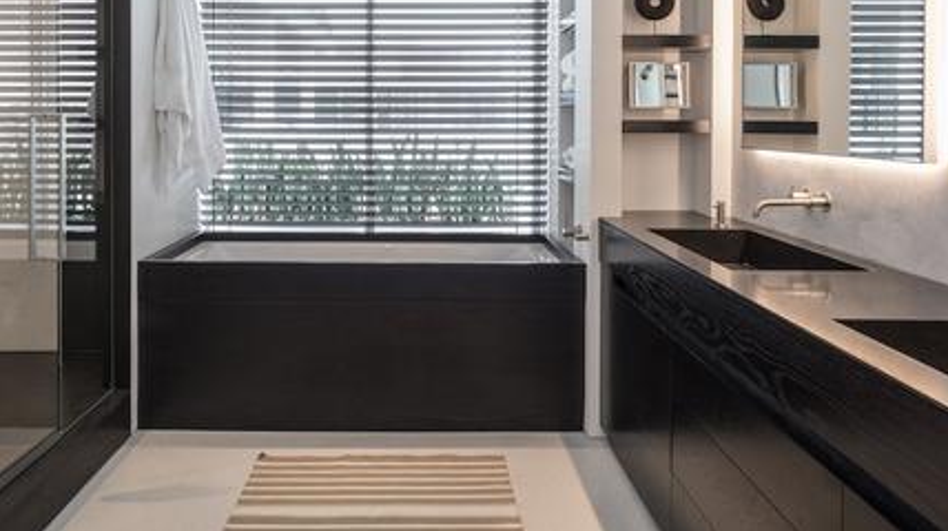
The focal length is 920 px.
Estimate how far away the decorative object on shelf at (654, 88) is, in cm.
352.5
